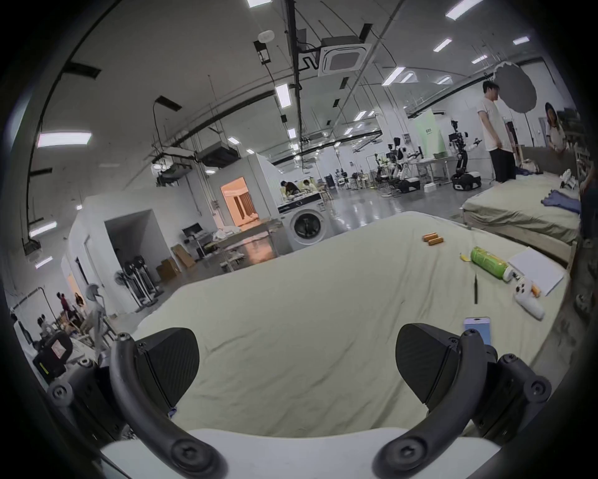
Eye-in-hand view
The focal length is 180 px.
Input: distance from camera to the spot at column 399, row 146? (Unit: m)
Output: 3.991 m.
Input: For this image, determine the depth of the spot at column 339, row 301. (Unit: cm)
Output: 56.8 cm.
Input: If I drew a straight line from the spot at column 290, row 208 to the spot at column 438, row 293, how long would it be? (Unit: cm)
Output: 201.9 cm.
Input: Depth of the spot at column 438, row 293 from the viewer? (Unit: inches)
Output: 15.4 in.
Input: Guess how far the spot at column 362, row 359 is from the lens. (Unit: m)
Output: 0.329 m.
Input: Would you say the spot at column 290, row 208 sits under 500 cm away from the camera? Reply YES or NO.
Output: YES.
